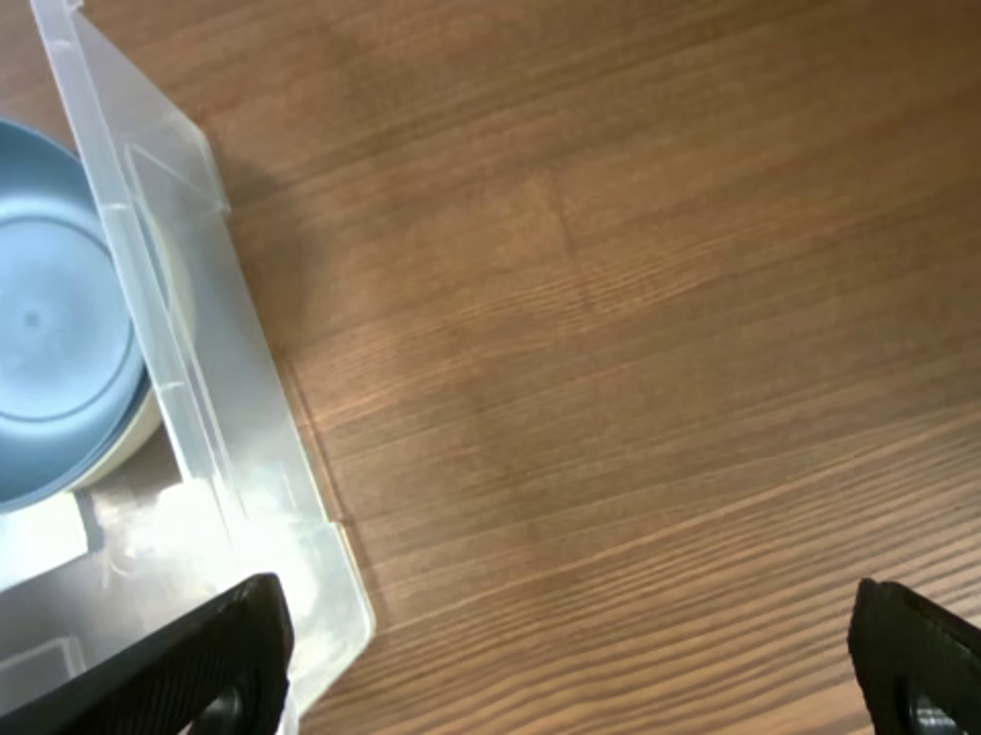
How far off are the gripper fingertips from the container at x=72, y=572, in inches?
Around 16.6 inches, I'd say.
how much do we shift the wrist sideways to center the fingers on the light blue bowl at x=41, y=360
[inches]
Looks like 12.3 inches left.
How far is the light blue bowl beyond where the jaws currently end, along the gripper axis, in inches?
10.6 inches from the fingertips.
